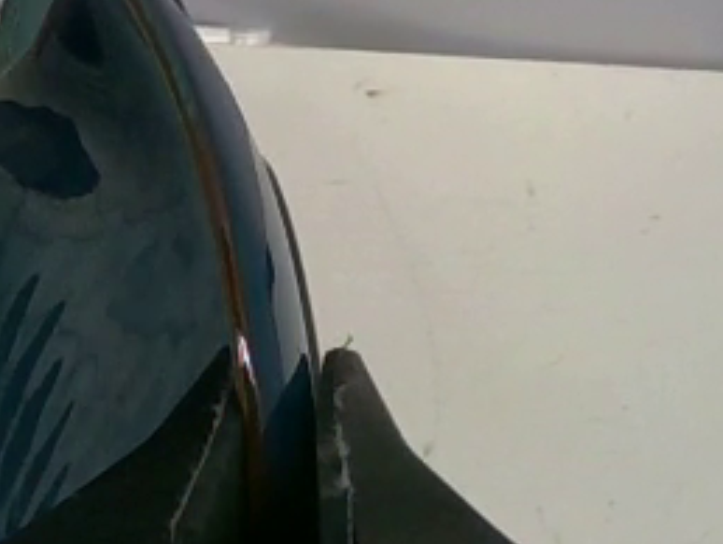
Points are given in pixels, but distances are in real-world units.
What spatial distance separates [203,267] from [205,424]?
1.13 inches

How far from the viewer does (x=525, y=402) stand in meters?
0.444

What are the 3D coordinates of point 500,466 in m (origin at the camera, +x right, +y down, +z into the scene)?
(0.054, 0.075, 0.429)

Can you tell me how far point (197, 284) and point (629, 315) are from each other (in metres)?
0.366

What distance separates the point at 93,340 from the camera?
169 millimetres

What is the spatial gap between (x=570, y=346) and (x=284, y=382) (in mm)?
350

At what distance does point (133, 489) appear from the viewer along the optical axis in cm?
9.4

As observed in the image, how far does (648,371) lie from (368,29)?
0.192 meters

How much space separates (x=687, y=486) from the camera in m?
0.454

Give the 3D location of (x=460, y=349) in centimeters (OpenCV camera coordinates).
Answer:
(4.0, 3.1, 44.4)

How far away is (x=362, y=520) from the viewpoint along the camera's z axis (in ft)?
0.291

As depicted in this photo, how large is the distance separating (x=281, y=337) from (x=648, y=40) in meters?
0.447

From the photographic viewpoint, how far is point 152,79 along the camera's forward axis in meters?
0.140

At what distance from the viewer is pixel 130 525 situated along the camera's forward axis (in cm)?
8.6

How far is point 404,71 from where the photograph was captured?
48.9 centimetres

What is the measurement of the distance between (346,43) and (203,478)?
1.354ft

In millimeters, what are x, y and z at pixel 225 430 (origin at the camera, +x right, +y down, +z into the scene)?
(-14, 16, 112)

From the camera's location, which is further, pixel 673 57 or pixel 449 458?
pixel 673 57

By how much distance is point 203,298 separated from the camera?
136mm
